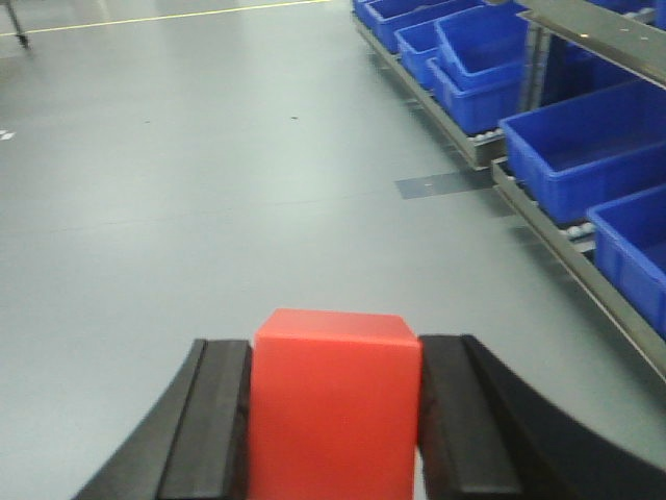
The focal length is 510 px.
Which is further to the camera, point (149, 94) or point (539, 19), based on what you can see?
point (149, 94)

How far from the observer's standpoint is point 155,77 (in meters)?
2.920

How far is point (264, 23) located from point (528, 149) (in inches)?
108.18

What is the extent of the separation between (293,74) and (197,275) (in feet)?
5.092

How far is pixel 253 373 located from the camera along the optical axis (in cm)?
10.6

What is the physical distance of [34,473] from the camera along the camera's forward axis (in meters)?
1.149

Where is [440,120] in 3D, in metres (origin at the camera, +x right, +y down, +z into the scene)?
(0.381, -0.402, 1.843)

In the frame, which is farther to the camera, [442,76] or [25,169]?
[25,169]

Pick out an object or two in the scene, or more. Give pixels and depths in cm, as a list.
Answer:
- red block (335, 400): 10.6 cm

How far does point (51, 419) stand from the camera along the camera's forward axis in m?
1.254

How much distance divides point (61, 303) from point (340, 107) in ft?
4.721

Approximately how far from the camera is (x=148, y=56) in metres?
3.219

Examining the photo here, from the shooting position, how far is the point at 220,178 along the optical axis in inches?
80.25

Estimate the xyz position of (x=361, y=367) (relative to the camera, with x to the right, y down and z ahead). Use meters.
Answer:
(0.006, 0.027, 0.106)

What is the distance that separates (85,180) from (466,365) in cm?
225.5

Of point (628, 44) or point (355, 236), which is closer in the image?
point (628, 44)

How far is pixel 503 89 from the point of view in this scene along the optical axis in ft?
5.312

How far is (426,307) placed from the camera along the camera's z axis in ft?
4.595
